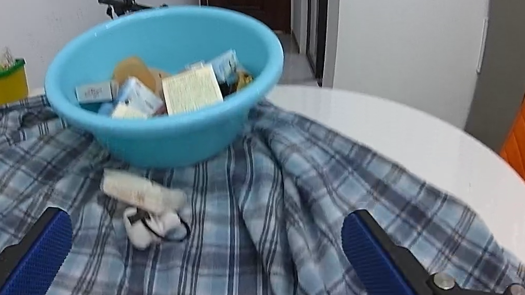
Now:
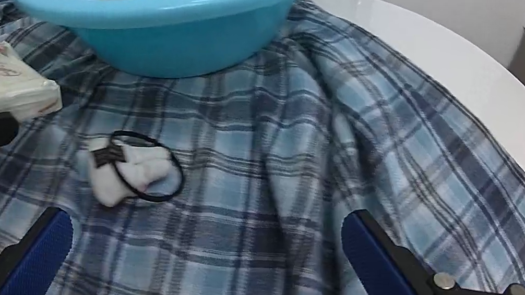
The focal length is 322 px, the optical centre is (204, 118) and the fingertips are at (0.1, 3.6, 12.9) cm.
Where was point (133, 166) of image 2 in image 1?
[155, 223]
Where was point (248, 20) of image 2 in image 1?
[223, 126]
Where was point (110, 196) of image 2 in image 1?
[143, 242]
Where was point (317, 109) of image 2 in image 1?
[272, 177]
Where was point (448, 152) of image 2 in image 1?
[372, 190]
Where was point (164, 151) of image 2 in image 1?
[174, 214]
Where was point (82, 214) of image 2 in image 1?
[123, 256]
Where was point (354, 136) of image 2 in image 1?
[297, 189]
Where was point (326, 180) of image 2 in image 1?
[281, 217]
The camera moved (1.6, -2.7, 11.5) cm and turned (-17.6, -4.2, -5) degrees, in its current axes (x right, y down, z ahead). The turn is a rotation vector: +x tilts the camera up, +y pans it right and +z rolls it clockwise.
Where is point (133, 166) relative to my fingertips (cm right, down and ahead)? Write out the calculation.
Same point in image 1: (155, 223)
Lens distortion: too large to triangulate
Estimated depth ≈ 18.7 cm
Right of the camera = (x − centre x) × depth / focal length = (133 − 204) × 18.7 / 322 = -4.1 cm
Down from the camera = (y − centre y) × depth / focal length = (166 − 118) × 18.7 / 322 = 2.8 cm
Offset = (right, down, depth) − fingertips = (-4.1, 2.8, 18.7) − (0.1, 3.6, 12.9) = (-4.2, -0.8, 5.8) cm
Is that point where the fingertips would close? no
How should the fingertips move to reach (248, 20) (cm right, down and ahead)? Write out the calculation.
Same point in image 1: (223, 126)
Lens distortion: small
With the camera's turn undone = (223, 126) rotated by (17.6, 4.2, 5) degrees = (252, 27)
Shift in y = 27 − 20 = 7 px, too small to triangulate
Estimated depth ≈ 22.2 cm
Right of the camera ≈ 3.2 cm
Down from the camera ≈ -7.0 cm
Offset = (right, down, depth) − fingertips = (3.2, -7.0, 22.2) − (0.1, 3.6, 12.9) = (3.1, -10.6, 9.3) cm
Is that point where the fingertips would close? no
